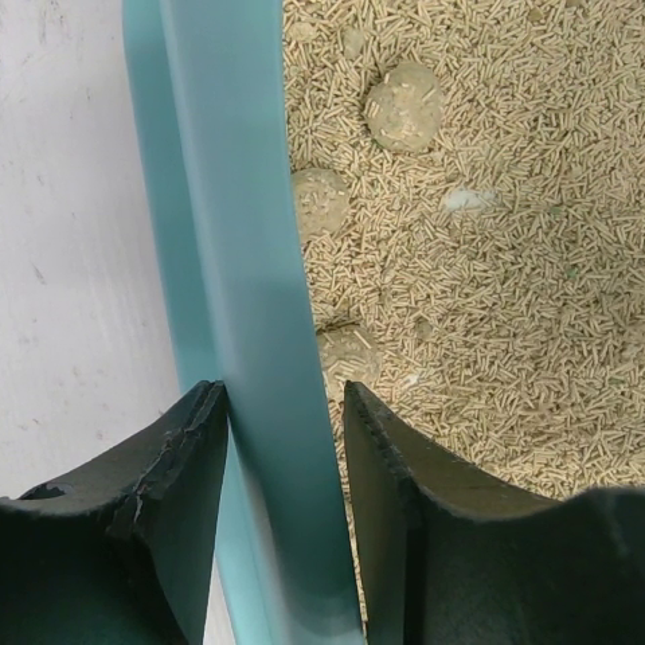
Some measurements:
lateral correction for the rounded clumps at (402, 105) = Right: 4.4 centimetres.
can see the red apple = No.
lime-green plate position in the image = Lime-green plate not found.
